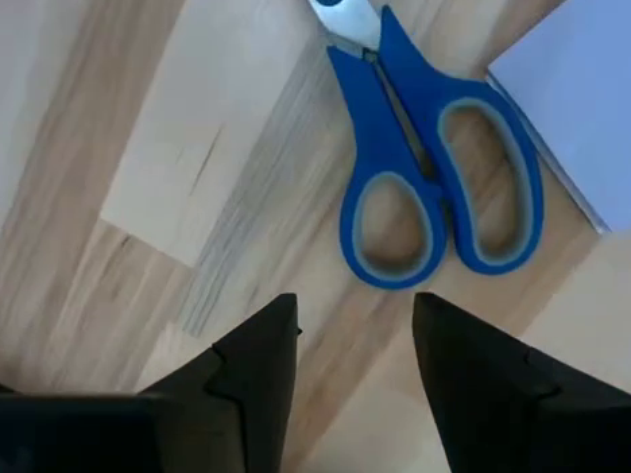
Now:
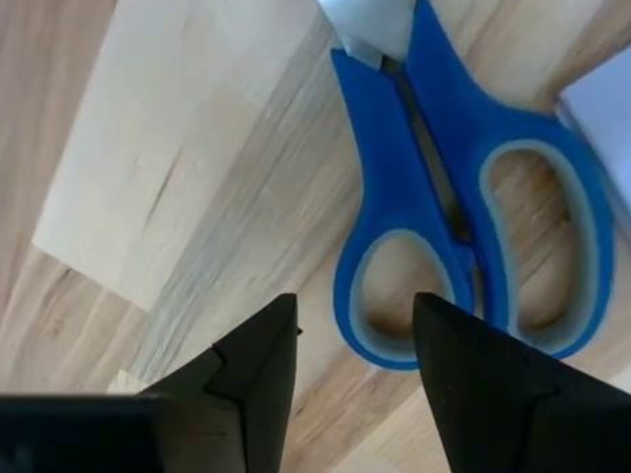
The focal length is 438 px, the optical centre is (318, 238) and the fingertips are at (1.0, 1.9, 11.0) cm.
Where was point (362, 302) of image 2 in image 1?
[362, 236]
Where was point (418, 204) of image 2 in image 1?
[397, 154]
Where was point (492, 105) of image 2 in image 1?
[442, 76]
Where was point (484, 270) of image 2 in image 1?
[450, 200]
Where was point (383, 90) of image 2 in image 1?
[365, 72]
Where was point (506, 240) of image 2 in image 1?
[463, 176]
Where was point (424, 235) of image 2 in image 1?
[404, 176]
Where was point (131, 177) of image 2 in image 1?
[177, 162]
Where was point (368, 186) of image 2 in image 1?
[360, 145]
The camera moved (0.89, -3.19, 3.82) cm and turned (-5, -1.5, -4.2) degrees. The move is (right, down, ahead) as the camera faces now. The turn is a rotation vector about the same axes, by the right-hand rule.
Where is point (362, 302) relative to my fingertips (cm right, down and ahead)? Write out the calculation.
Match in image 1: (362, 236)
Lens distortion: small
Without the rotation = (362, 236) rotated by (5, 1.5, 4.2) degrees = (375, 201)
Shift in y = 201 − 302 = -101 px
Pixels from centre = 201 − 238 = -37 px
Depth = (focal length × move down − pixels from centre × move ahead) / shift = (438 × (-3.19) − (-37) × 3.82) / (-101) = (-1397.22 − (-141.34)) / (-101) = -1255.88 / (-101) = 12.4 cm
Right of the camera = (x − centre x) × depth / focal length = (362 − 318) × 12.4 / 438 = 1.2 cm
Down from the camera = (y − centre y) × depth / focal length = (302 − 238) × 12.4 / 438 = 1.8 cm
From the fingertips = (right, down, depth) − fingertips = (1.2, 1.8, 12.4) − (1.0, 1.9, 11.0) = (0.2, -0.1, 1.4) cm
Is that point where the fingertips would close? maybe
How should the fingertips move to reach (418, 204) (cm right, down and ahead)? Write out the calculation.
Match in image 1: (397, 154)
Lens distortion: small
Without the rotation = (397, 154) rotated by (5, 1.5, 4.2) degrees = (418, 120)
Shift in y = 120 − 204 = -84 px
Pixels from centre = 120 − 238 = -118 px
Depth = (focal length × move down − pixels from centre × move ahead) / shift = (438 × (-3.19) − (-118) × 3.82) / (-84) = (-1397.22 − (-450.76)) / (-84) = -946.46 / (-84) = 11.3 cm
Right of the camera = (x − centre x) × depth / focal length = (418 − 318) × 11.3 / 438 = 2.6 cm
Down from the camera = (y − centre y) × depth / focal length = (204 − 238) × 11.3 / 438 = -0.9 cm
From the fingertips = (right, down, depth) − fingertips = (2.6, -0.9, 11.3) − (1.0, 1.9, 11.0) = (1.6, -2.8, 0.3) cm
Is that point where the fingertips would close? no
